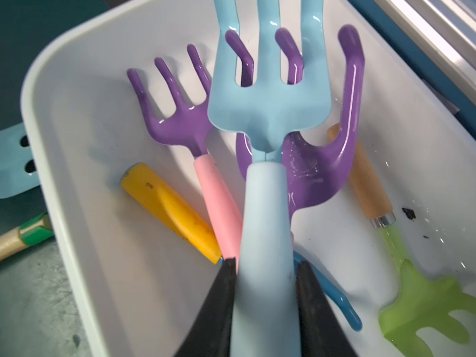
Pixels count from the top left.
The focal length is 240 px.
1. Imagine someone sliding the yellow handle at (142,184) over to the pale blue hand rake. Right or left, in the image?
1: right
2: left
1
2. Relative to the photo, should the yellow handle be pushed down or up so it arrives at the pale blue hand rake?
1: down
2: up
2
